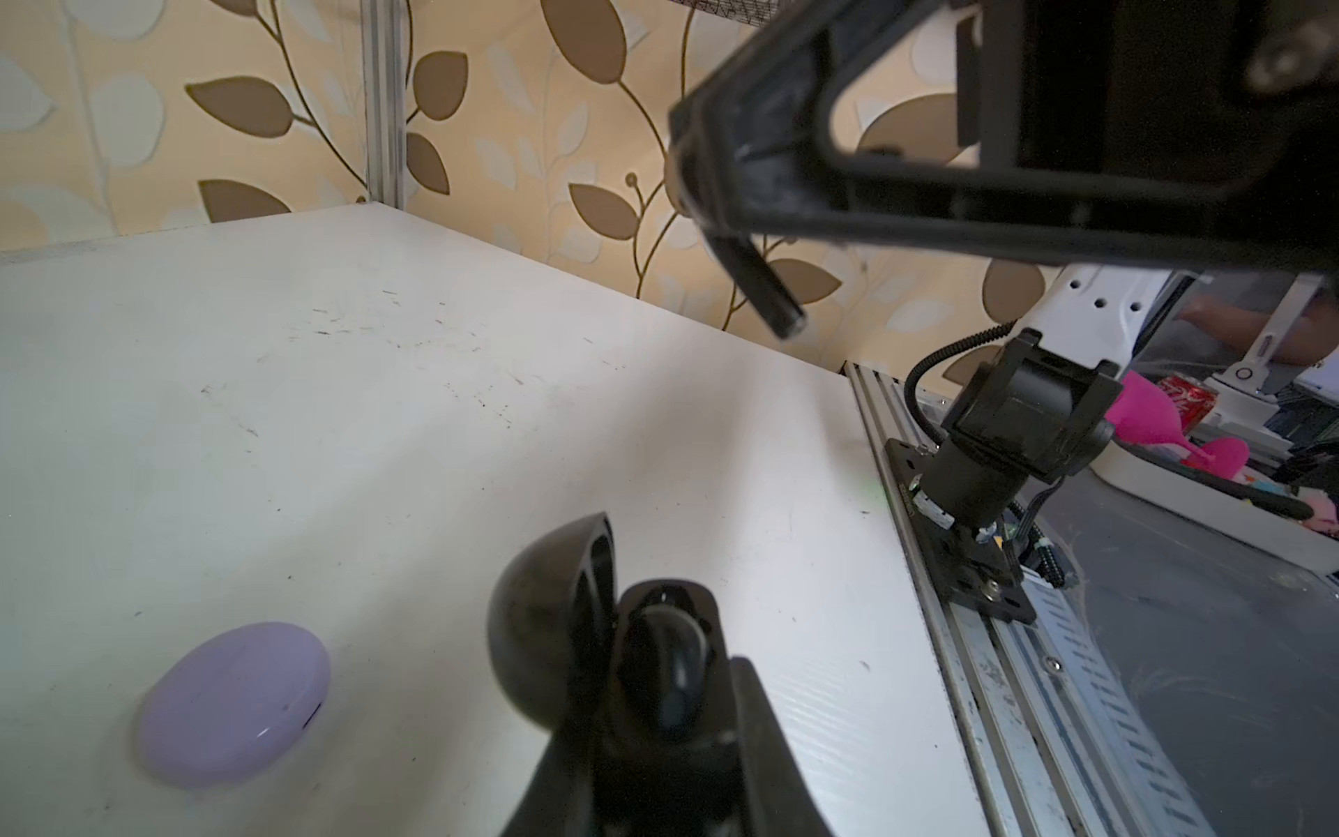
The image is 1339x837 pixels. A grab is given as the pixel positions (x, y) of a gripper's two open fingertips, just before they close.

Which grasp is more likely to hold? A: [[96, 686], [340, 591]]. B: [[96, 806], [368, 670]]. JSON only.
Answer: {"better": "B", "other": "slips"}

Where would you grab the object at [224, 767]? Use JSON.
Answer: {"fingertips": [[94, 791], [361, 646]]}

